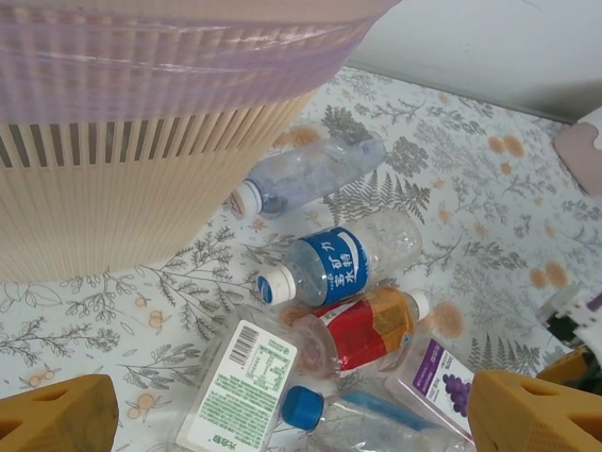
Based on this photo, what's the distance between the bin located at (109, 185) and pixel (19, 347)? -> 19.0 cm
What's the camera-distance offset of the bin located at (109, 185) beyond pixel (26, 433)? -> 11.3 cm
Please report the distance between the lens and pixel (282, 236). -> 41.3 cm
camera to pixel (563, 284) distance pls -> 57.2 cm
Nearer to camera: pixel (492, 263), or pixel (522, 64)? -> Pixel (492, 263)
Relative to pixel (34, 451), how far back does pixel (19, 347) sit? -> 22.1 cm
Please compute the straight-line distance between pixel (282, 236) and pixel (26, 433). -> 35.1 cm
